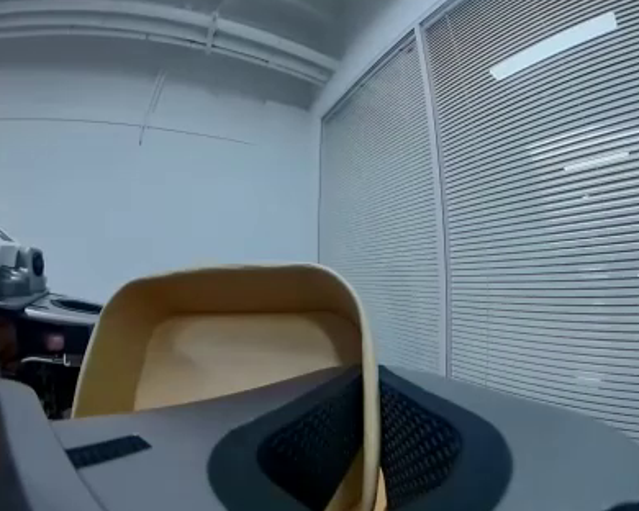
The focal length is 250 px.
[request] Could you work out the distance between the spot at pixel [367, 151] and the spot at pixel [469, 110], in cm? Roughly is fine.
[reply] 60 cm
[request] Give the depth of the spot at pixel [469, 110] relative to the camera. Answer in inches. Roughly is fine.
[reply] 25 in
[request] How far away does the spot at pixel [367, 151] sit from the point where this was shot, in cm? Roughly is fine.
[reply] 119 cm
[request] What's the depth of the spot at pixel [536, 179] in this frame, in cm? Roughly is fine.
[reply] 47 cm
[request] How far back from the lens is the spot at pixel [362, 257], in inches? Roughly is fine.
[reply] 47 in
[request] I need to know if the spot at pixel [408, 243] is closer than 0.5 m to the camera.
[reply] no
